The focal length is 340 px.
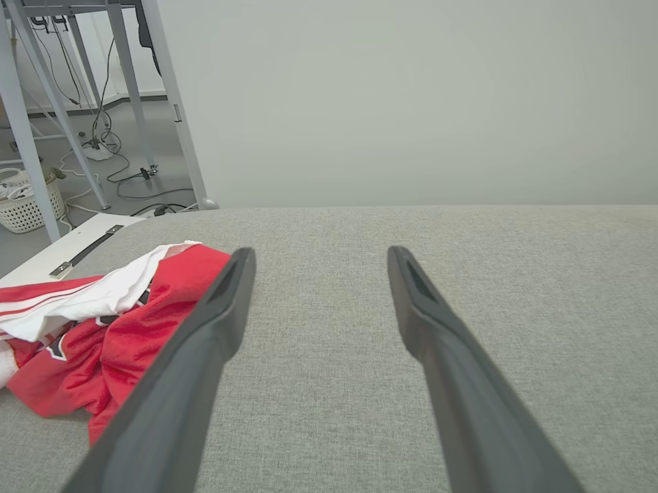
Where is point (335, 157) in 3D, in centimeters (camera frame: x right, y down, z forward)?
(1.4, -17.8, 66.3)

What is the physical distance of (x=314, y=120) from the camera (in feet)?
2.04

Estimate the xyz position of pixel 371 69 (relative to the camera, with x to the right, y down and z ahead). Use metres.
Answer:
(0.072, -0.302, 0.560)

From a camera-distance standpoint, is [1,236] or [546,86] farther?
[1,236]

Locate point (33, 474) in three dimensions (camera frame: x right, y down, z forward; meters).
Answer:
(-0.194, 0.151, 0.202)

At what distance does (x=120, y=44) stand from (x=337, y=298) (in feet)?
4.71

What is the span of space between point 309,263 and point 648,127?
2.138ft

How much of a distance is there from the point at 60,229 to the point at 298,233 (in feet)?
3.75

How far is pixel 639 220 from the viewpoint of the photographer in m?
0.42

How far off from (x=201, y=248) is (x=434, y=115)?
1.632ft

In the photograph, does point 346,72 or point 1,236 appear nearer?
point 346,72

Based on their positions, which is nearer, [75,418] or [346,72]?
[75,418]

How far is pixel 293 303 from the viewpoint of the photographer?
0.31m

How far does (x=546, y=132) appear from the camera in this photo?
59.9 cm

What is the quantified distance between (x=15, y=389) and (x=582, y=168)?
0.85 m

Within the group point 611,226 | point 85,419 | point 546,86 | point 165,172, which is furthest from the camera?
point 165,172

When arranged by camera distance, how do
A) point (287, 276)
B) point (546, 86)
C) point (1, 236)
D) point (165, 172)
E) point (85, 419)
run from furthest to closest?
point (165, 172) → point (1, 236) → point (546, 86) → point (287, 276) → point (85, 419)

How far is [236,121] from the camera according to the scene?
636mm

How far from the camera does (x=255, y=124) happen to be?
636 mm

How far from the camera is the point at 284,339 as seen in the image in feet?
0.91

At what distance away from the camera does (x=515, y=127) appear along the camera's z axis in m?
0.60

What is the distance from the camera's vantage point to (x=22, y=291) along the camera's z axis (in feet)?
0.84

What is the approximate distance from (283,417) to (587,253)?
0.35m
